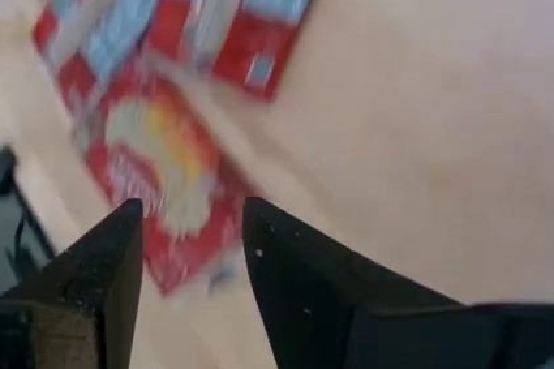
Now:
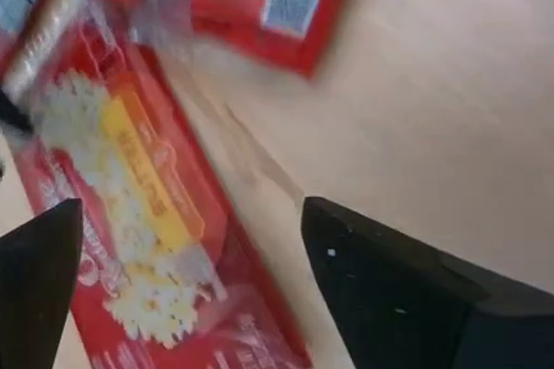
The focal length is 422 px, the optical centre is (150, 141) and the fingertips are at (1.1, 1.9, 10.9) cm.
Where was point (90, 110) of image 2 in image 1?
[143, 116]
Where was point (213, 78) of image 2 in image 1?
[221, 96]
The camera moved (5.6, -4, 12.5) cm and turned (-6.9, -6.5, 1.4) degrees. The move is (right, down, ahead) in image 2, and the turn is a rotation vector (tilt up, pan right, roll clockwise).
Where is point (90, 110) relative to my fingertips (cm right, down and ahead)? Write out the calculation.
Match in image 1: (143, 116)
Lens distortion: small
With the camera's turn undone = (143, 116) rotated by (6.9, 6.5, -1.4) degrees = (190, 64)
Disparity in x = 190 - 90 = 100 px
Pixels from centre = 190 - 150 = 40 px
Depth = (focal length · move right - pixels from centre · move ahead) / disparity = (422 · 5.6 - 40 · 12.5) / 100 = (2363.2 - 500) / 100 = 1863.2 / 100 = 18.6 cm
Right of the camera = (x - centre x) · depth / focal length = (90 - 150) · 18.6 / 422 = -2.6 cm
Down from the camera = (y - centre y) · depth / focal length = (110 - 141) · 18.6 / 422 = -1.4 cm
Offset = (right, down, depth) - fingertips = (-2.6, -1.4, 18.6) - (1.1, 1.9, 10.9) = (-3.7, -3.3, 7.7) cm
Between the fingers? no
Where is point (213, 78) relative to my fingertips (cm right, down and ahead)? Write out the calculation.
Match in image 1: (221, 96)
Lens distortion: small
With the camera's turn undone = (221, 96) rotated by (6.9, 6.5, -1.4) degrees = (272, 39)
Disparity in x = 272 - 213 = 59 px
Pixels from centre = 272 - 150 = 122 px
Depth = (focal length · move right - pixels from centre · move ahead) / disparity = (422 · 5.6 - 122 · 12.5) / 59 = (2363.2 - 1525) / 59 = 838.2 / 59 = 14.2 cm
Right of the camera = (x - centre x) · depth / focal length = (213 - 150) · 14.2 / 422 = 2.1 cm
Down from the camera = (y - centre y) · depth / focal length = (78 - 141) · 14.2 / 422 = -2.1 cm
Offset = (right, down, depth) - fingertips = (2.1, -2.1, 14.2) - (1.1, 1.9, 10.9) = (1.0, -4.0, 3.3) cm
Between the fingers? no
